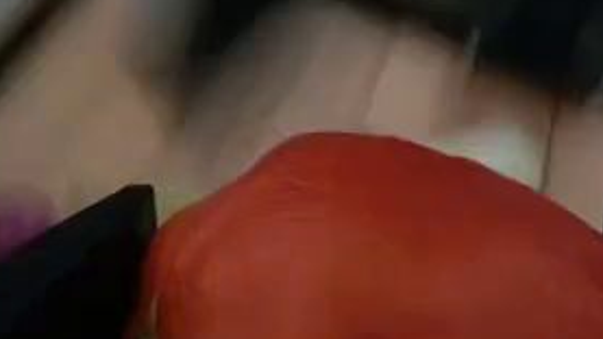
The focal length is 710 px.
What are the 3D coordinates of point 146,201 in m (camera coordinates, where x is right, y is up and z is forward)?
(-0.022, -0.004, 0.103)

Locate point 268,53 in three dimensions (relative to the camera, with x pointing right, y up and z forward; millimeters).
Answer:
(-25, 92, 553)

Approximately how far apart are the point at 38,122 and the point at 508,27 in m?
0.369

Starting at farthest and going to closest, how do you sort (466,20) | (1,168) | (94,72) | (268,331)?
(466,20), (94,72), (1,168), (268,331)

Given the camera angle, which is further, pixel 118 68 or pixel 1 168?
pixel 118 68

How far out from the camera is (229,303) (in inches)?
2.92

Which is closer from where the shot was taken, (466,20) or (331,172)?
(331,172)

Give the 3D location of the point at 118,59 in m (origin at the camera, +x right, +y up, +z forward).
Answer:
(-0.136, 0.083, 0.527)

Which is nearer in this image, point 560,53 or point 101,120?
point 101,120

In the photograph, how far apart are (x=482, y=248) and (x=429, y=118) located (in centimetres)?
47.1

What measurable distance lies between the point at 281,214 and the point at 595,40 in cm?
54.5

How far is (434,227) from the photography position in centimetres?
8.0

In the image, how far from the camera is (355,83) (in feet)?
1.798

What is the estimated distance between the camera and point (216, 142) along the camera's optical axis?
0.502 m

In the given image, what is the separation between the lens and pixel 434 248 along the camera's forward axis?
77 mm

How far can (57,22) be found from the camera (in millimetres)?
538

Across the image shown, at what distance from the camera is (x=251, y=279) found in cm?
7.5

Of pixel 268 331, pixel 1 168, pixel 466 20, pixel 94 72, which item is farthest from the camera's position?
pixel 466 20

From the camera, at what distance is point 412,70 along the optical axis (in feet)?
1.848

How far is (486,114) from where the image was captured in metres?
0.550

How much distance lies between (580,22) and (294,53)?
23.0 cm

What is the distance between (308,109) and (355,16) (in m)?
0.112

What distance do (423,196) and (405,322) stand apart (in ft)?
0.063
